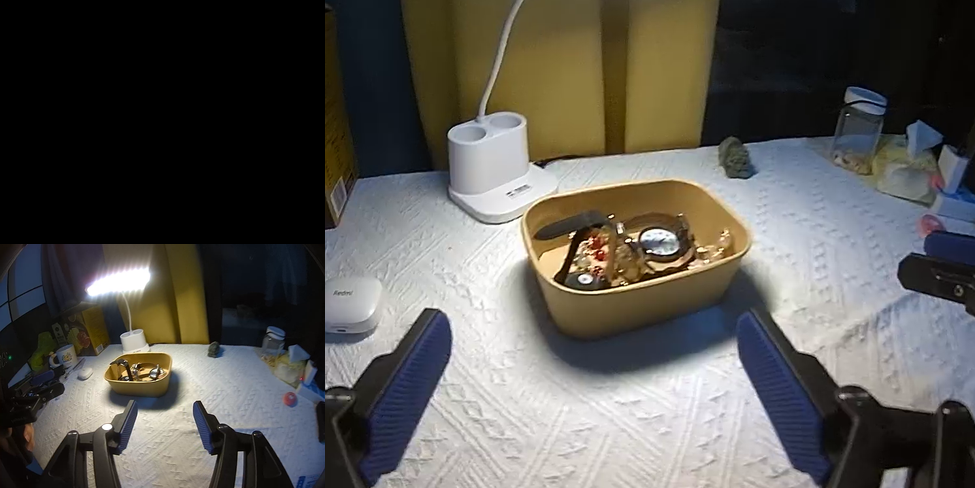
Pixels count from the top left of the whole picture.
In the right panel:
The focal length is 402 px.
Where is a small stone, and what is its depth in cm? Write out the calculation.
Position in the image: (737, 154)
Opposite edges: (724, 139), (744, 179)
Span in the image = sqrt((744 - 724)**2 + (179 - 139)**2) = 45 px
Actual span ~ 5.6 cm
Distance = focal length * actual span / span in the image = 402 * 5.6 / 45 = 50.0 cm
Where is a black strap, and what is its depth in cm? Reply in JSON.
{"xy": [575, 222], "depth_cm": 26.8}
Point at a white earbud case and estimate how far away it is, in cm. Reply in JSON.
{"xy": [346, 300], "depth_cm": 25.3}
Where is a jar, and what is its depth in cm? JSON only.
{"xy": [859, 129], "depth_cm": 46.8}
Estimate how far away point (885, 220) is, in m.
0.396
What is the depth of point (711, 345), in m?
0.269
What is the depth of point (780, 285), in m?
0.319
